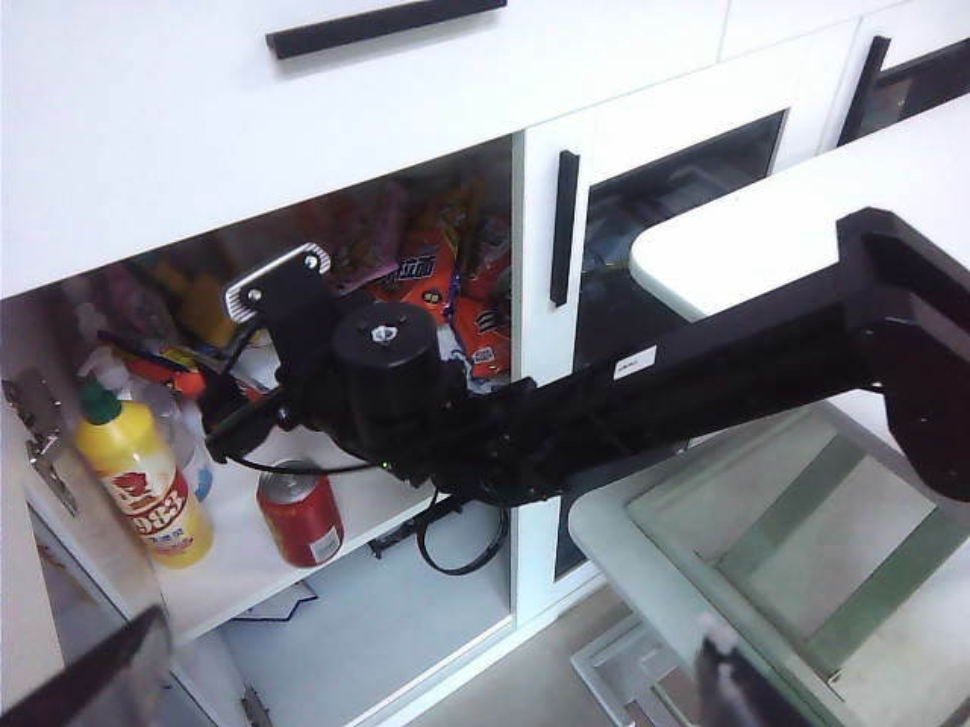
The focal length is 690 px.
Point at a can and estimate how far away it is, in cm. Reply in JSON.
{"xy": [297, 503], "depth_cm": 62.5}
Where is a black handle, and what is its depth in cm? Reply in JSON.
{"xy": [567, 159], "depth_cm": 53.6}
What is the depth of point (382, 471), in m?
0.784
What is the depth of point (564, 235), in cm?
58.6
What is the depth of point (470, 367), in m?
0.852
